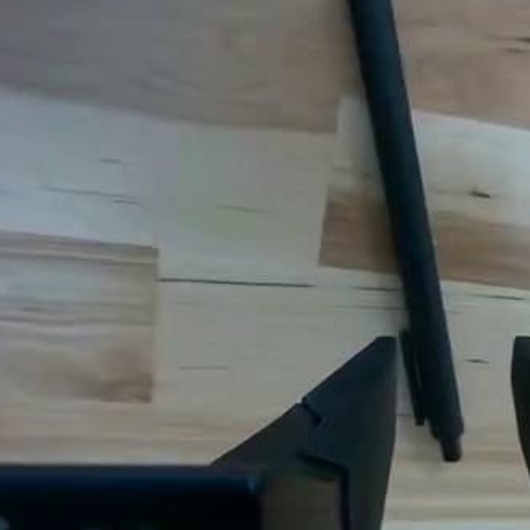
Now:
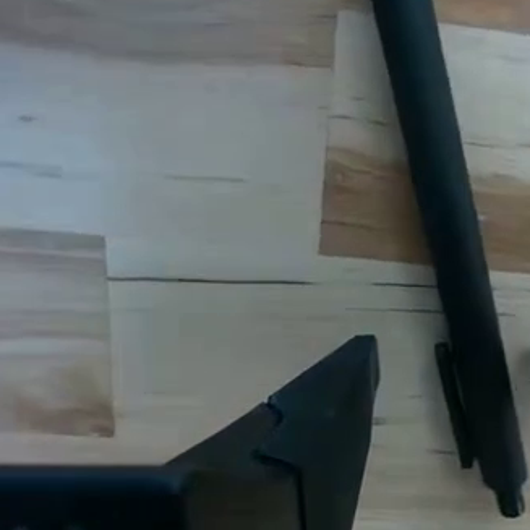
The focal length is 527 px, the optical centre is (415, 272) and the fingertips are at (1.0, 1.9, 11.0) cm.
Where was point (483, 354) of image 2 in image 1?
[435, 341]
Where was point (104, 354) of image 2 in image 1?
[149, 337]
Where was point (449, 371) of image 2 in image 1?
[410, 354]
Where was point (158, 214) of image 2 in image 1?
[201, 233]
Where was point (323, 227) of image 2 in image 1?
[322, 246]
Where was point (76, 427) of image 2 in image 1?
[121, 395]
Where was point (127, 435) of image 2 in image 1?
[162, 401]
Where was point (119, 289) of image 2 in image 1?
[165, 287]
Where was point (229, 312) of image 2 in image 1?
[249, 306]
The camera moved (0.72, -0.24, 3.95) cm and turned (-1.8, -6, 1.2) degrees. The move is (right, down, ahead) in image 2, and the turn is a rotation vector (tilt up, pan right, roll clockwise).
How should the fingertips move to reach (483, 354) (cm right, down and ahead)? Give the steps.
In image 1: (435, 341)
Lens distortion: small
With the camera's turn undone = (435, 341) rotated by (1.8, 6, -1.2) degrees = (492, 324)
Shift in y = 324 - 354 = -30 px
Pixels from centre = 324 - 272 = 52 px
Depth = (focal length * move down - pixels from centre * move ahead) / shift = (527 * (-0.24) - 52 * 3.95) / (-30) = (-126.48 - 205.4) / (-30) = -331.88 / (-30) = 11.1 cm
Right of the camera = (x - centre x) * depth / focal length = (483 - 415) * 11.1 / 527 = 1.4 cm
Down from the camera = (y - centre y) * depth / focal length = (354 - 272) * 11.1 / 527 = 1.7 cm
Offset = (right, down, depth) - fingertips = (1.4, 1.7, 11.1) - (1.0, 1.9, 11.0) = (0.4, -0.2, 0.1) cm
Between the fingers? yes
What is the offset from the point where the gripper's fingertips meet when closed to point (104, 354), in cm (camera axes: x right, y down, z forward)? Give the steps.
In image 1: (149, 337)
Lens distortion: small
With the camera's turn undone = (149, 337) rotated by (1.8, 6, -1.2) degrees = (217, 322)
Shift in x = 217 - 104 = 113 px
Pixels from centre = 217 - 415 = -198 px
Depth = (focal length * move right - pixels from centre * move ahead) / shift = (527 * 0.72 - (-198) * 3.95) / 113 = (379.44 - (-782.1)) / 113 = 1161.54 / 113 = 10.3 cm
Right of the camera = (x - centre x) * depth / focal length = (104 - 415) * 10.3 / 527 = -6.1 cm
Down from the camera = (y - centre y) * depth / focal length = (354 - 272) * 10.3 / 527 = 1.6 cm
Offset = (right, down, depth) - fingertips = (-6.1, 1.6, 10.3) - (1.0, 1.9, 11.0) = (-7.1, -0.3, -0.7) cm
Between the fingers? no
